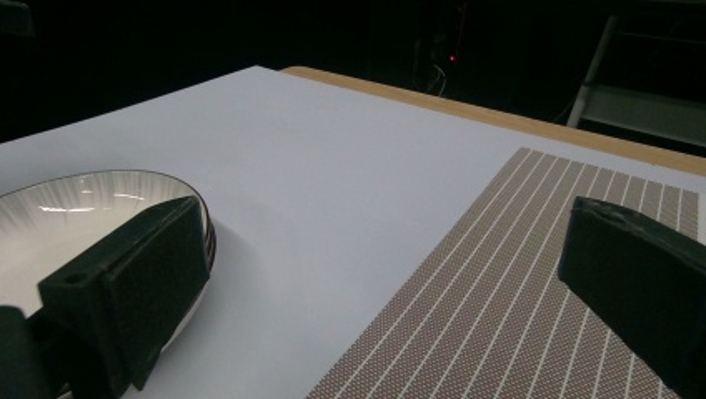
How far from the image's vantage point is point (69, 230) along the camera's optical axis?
0.27 meters

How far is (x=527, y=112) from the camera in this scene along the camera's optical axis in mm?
1631

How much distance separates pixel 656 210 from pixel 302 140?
338 mm

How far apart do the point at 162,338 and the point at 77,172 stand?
1.257 ft

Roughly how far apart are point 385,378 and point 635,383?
12.6 cm

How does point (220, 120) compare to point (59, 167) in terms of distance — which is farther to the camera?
point (220, 120)

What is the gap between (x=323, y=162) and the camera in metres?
0.38

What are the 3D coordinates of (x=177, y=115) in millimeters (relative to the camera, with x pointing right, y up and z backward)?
(-231, 111, -476)

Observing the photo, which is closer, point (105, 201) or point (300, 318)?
point (300, 318)

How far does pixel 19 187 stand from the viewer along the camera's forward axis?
0.34 m

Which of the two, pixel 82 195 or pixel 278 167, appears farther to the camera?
pixel 278 167

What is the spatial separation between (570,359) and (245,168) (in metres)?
0.31

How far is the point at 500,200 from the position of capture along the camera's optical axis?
0.31 meters

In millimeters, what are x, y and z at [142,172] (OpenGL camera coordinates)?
(-158, 20, -271)

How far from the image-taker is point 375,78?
5.169ft

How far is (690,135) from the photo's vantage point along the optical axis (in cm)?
128.8

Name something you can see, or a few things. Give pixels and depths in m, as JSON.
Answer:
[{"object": "plate", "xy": [74, 218], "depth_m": 0.269}]

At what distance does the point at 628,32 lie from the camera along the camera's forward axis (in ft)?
4.14
